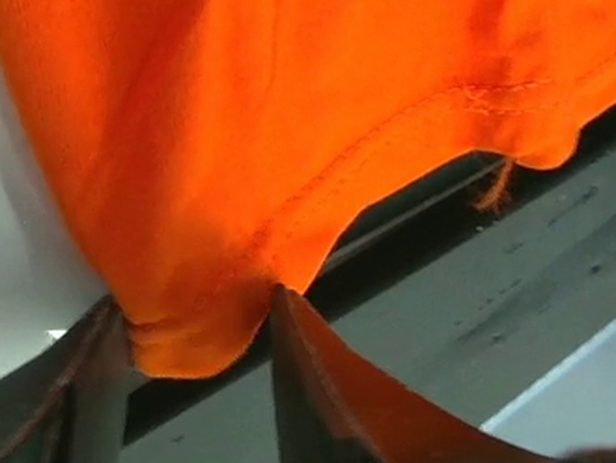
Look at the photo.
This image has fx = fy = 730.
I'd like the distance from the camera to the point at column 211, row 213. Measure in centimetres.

14.1 centimeters

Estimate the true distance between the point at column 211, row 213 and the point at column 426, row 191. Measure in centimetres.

9.2 centimeters

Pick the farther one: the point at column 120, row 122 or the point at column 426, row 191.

the point at column 426, row 191

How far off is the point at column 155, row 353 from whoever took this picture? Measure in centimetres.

15.2 centimeters

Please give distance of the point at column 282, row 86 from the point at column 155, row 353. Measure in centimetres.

6.1 centimeters

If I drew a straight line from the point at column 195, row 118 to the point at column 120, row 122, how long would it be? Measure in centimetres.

1.3 centimeters

